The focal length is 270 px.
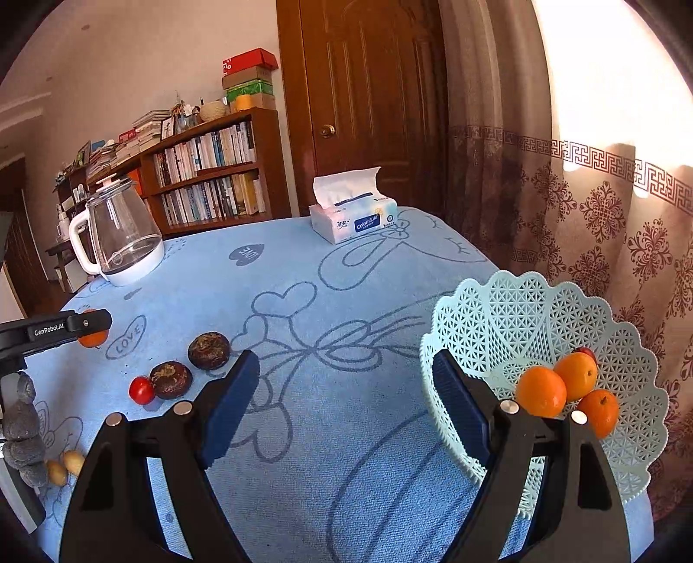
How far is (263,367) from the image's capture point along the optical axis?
22.0 cm

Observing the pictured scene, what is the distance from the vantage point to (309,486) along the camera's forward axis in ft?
0.43

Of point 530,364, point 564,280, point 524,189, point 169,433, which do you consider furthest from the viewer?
point 524,189

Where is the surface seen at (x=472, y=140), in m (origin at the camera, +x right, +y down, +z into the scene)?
(0.453, -0.506, 0.759)

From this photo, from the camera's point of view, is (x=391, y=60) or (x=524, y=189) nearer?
(x=524, y=189)

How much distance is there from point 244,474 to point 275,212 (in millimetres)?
1233

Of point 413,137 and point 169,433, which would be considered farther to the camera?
point 413,137

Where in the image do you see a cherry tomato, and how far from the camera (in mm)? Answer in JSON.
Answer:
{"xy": [142, 390], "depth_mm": 174}

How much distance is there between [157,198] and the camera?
129.2 centimetres

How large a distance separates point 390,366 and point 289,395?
8.5 cm

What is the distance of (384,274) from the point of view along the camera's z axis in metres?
0.33

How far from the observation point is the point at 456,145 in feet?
2.90

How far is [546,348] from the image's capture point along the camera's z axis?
188mm

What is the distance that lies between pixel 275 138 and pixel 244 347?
124.1 centimetres

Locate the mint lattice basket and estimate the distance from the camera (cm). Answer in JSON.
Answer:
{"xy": [511, 312], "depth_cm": 20.8}

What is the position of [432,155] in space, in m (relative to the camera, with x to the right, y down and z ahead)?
(0.436, -0.634, 1.158)

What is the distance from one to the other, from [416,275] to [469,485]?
24.2 centimetres

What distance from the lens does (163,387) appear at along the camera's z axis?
0.18 meters

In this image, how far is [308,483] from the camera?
132 millimetres
